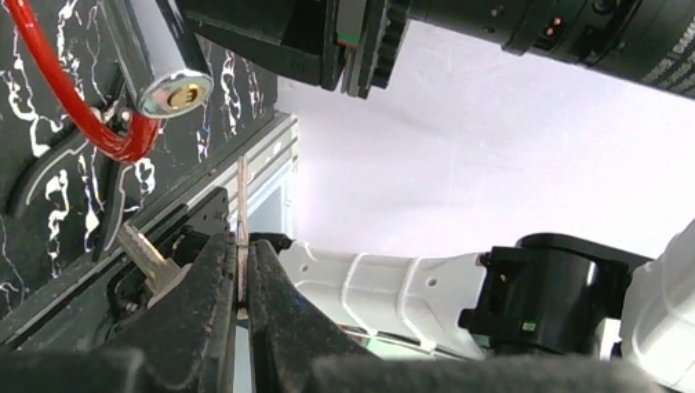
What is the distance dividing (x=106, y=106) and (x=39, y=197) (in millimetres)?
93

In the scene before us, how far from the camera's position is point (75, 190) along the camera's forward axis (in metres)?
0.450

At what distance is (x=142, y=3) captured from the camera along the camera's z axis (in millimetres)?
166

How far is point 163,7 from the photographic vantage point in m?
0.168

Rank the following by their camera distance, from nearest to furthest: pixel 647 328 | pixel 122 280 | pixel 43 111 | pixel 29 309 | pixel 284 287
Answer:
1. pixel 284 287
2. pixel 647 328
3. pixel 43 111
4. pixel 29 309
5. pixel 122 280

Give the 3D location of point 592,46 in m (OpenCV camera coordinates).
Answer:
(0.071, -0.045, 0.188)

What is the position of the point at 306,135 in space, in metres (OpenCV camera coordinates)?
(-0.059, -0.085, 0.832)

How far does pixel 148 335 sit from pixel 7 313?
1.330 ft

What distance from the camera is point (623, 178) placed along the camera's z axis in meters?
0.697

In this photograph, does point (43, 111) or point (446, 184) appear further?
point (446, 184)

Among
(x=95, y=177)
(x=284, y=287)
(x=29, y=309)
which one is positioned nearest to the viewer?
(x=284, y=287)

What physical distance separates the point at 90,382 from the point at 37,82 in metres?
0.421

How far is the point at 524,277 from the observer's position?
1.331 ft

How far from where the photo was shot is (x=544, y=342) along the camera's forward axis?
0.382m

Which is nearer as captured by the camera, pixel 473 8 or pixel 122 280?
pixel 473 8

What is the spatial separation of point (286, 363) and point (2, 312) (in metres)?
0.422

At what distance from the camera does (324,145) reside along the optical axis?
829 millimetres

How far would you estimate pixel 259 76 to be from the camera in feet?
2.328

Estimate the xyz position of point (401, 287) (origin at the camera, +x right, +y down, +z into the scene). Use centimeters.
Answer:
(3.9, 6.8, 46.4)

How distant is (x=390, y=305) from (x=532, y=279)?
0.361 ft

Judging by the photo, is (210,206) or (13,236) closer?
(13,236)

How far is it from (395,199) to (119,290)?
1.357ft

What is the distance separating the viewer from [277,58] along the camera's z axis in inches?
7.95
